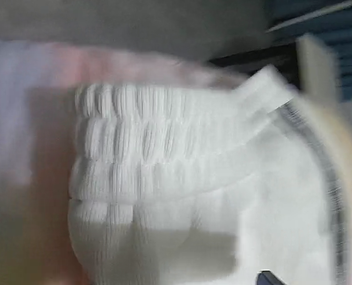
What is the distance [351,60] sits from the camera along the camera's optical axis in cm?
171.9

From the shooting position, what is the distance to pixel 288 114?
1.082ft

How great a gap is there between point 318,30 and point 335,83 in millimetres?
588

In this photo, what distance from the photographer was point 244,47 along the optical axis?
1686 mm

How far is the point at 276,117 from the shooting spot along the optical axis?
315 millimetres

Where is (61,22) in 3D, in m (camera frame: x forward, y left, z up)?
(0.927, 0.331, 0.356)

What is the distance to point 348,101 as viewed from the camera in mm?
1772

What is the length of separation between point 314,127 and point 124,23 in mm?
908

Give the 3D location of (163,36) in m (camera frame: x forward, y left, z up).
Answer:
(1.252, 0.048, 0.400)

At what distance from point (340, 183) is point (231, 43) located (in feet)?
4.451

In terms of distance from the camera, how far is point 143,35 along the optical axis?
116.9 centimetres

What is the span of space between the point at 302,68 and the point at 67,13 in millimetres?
802

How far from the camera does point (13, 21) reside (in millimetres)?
811

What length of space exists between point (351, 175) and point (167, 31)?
92.8 centimetres

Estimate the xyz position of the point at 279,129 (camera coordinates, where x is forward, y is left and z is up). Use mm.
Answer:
(309, -94, 13)

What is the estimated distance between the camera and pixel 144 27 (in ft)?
3.869

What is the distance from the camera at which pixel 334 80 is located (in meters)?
1.408
